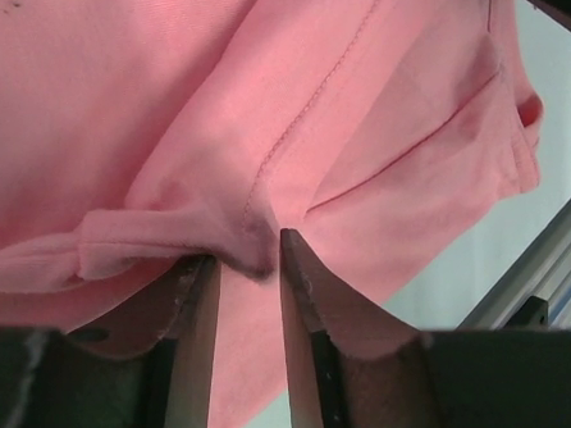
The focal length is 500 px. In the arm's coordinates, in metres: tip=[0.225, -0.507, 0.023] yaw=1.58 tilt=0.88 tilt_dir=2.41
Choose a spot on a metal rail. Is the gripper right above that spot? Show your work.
Metal rail: pixel (569, 242)
Going straight down, the gripper lands at: (246, 241)
Error right in the image ≈ 0.311 m
Error up in the image ≈ -0.088 m
Image right, in the arm's axes = (cos(yaw), sin(yaw)) = (cos(1.58), sin(1.58)) = (-0.009, 1.000)
Image up, in the arm's axes = (-sin(yaw), cos(yaw)) = (-1.000, -0.009)
Move = error right × image right + error up × image up = 0.311 × (-0.009, 1.000) + (-0.088) × (-1.000, -0.009) = (0.085, 0.312) m
New position = tip + move = (0.225, -0.507) + (0.085, 0.312) = (0.310, -0.195) m
Distance to move = √(0.085² + 0.312²) = 0.323 m
Lined up (within 0.02 m)? 0.323 ≥ 0.02, so no
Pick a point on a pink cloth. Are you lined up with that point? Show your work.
Pink cloth: pixel (160, 63)
Going straight down, the gripper lands at: (246, 241)
Error right in the image ≈ -0.020 m
Error up in the image ≈ 0.051 m
Image right, in the arm's axes = (cos(yaw), sin(yaw)) = (cos(1.58), sin(1.58)) = (-0.009, 1.000)
Image up, in the arm's axes = (-sin(yaw), cos(yaw)) = (-1.000, -0.009)
Move = error right × image right + error up × image up = -0.020 × (-0.009, 1.000) + 0.051 × (-1.000, -0.009) = (-0.051, -0.020) m
New position = tip + move = (0.225, -0.507) + (-0.051, -0.020) = (0.174, -0.527) m
Distance to move = √((-0.051)² + (-0.020)²) = 0.055 m
Lined up (within 0.02 m)? 0.055 ≥ 0.02, so no
